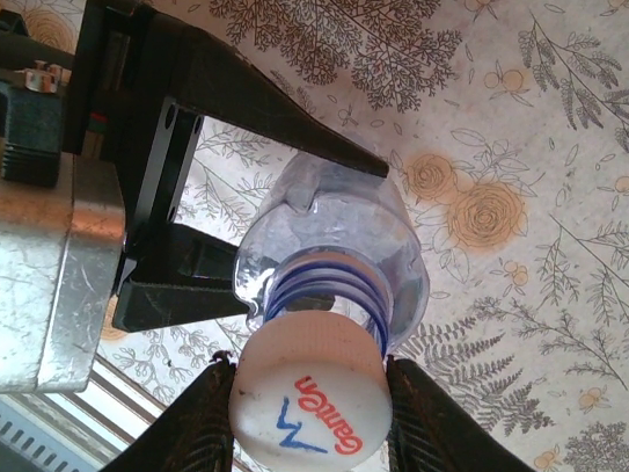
Pixel [357, 405] — depth, in mm? Roughly 84 millimeters
The white cap at [309, 396] — depth, in mm? Roughly 83 millimeters
Pixel [561, 95] — depth, in mm? Roughly 247 millimeters
Pixel [80, 459] — depth, in mm? Roughly 363 millimeters
